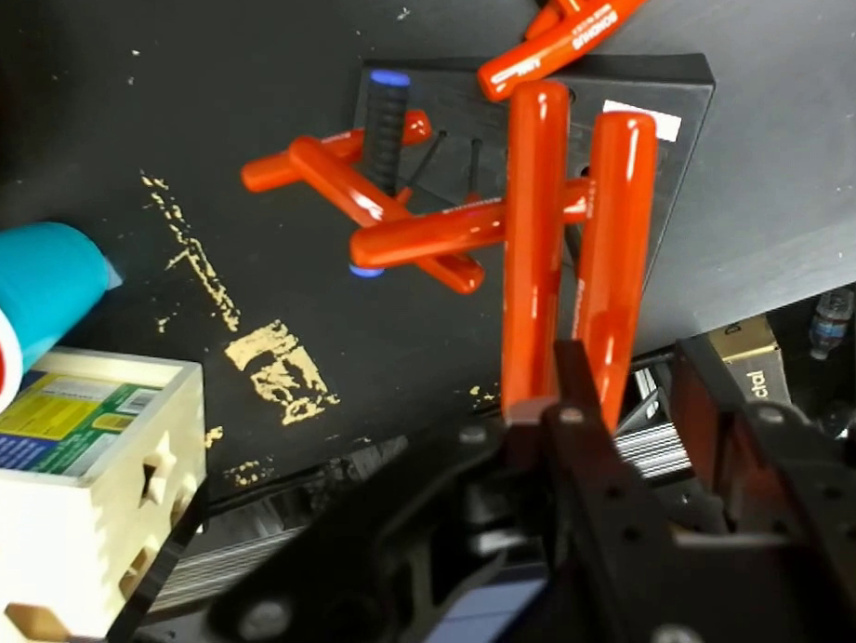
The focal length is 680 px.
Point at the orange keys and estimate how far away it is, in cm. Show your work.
Pixel: (617, 233)
Endpoints: (578, 265), (643, 273)
Apparent span = sqrt((643 - 578)^2 + (273 - 265)^2) = 65 px
Real span: about 1.8 cm
Distance from the camera = focal length * real span / apparent span = 680 * 1.8 / 65 = 18.8 cm
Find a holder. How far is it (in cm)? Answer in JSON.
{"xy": [492, 136], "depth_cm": 40.8}
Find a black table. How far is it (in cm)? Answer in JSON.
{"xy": [228, 84], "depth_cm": 41.2}
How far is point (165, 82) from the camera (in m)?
0.412
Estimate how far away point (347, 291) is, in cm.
46.3
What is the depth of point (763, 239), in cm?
45.4
